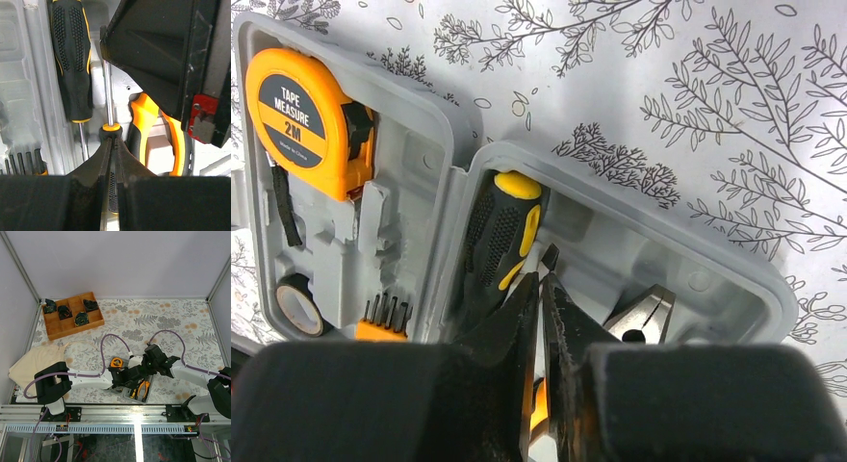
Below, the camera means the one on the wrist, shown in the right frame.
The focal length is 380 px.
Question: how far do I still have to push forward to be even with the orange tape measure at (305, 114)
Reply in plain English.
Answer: The remaining forward travel before the fingers are even with the orange tape measure at (305, 114) is 59mm.

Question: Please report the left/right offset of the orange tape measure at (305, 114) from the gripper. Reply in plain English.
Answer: The side offset from the fingertips to the orange tape measure at (305, 114) works out to 100mm left.

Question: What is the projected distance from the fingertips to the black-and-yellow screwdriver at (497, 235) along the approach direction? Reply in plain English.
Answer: The black-and-yellow screwdriver at (497, 235) lies ahead of the gripper tips, along the gripper axis, by 9mm.

